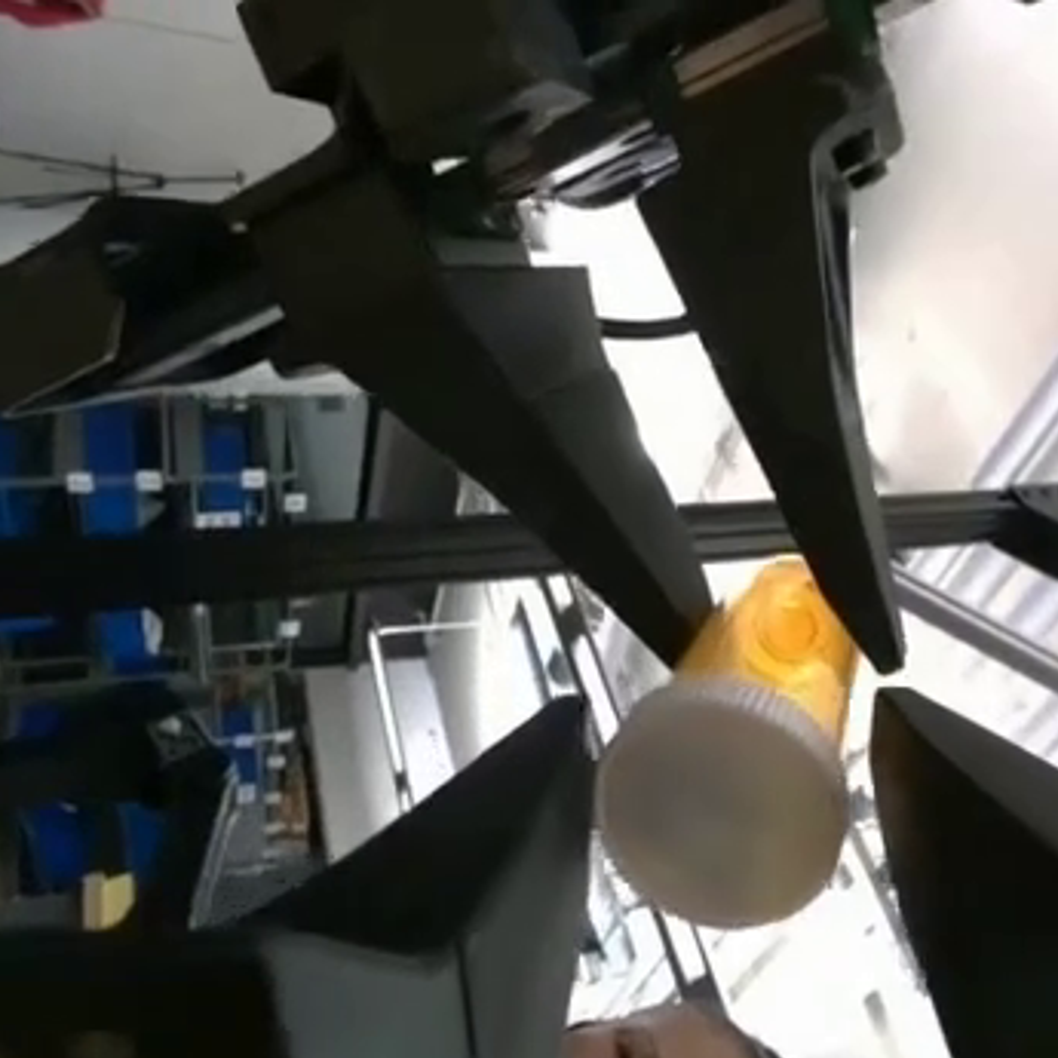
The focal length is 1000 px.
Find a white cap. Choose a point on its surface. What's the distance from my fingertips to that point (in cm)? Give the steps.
Where the fingertips would meet: pixel (730, 735), depth ≈ 11.0 cm
White cap: pixel (722, 792), depth ≈ 9.8 cm
Ahead = object depth - fingertip depth = 9.8 - 11.0 = -1.2 cm
Right of the fingertips ≈ -0.2 cm
Down from the fingertips ≈ 0.4 cm
Distance = √(ahead² + right² + down²) = √((-1.2)² + (-0.2)² + 0.4²) = 1.3 cm
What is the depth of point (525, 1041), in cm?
7.3
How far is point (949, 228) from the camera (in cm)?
222.9
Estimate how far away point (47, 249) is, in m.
0.134
